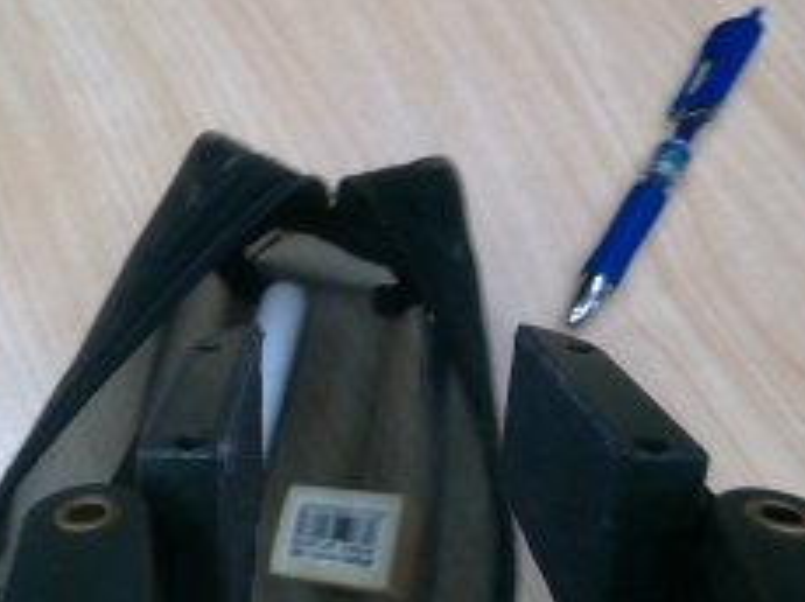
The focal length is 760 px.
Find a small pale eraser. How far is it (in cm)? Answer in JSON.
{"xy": [344, 530], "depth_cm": 18.0}
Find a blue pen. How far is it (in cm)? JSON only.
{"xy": [726, 50], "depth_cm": 25.7}
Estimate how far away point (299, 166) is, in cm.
24.4
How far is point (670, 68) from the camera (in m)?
0.265
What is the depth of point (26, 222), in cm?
23.3
